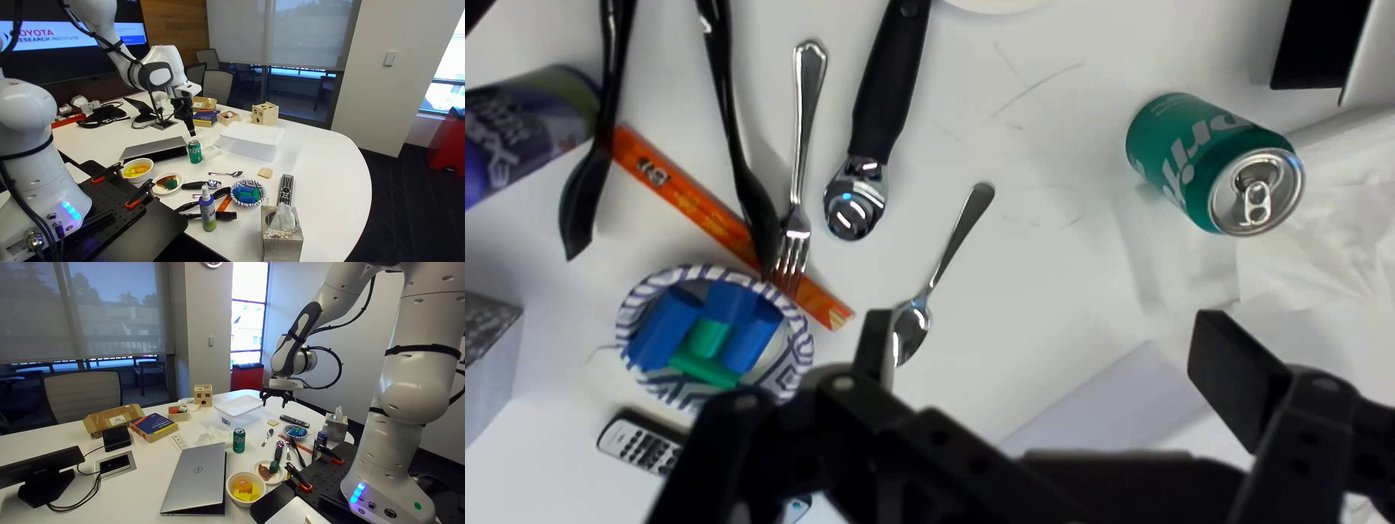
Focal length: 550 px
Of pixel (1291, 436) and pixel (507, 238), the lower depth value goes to pixel (1291, 436).
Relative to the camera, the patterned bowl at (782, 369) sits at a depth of 472mm.
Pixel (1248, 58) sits 393mm from the camera.
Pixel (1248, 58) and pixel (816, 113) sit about 308mm from each other.
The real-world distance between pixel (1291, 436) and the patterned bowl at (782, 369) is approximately 428mm.
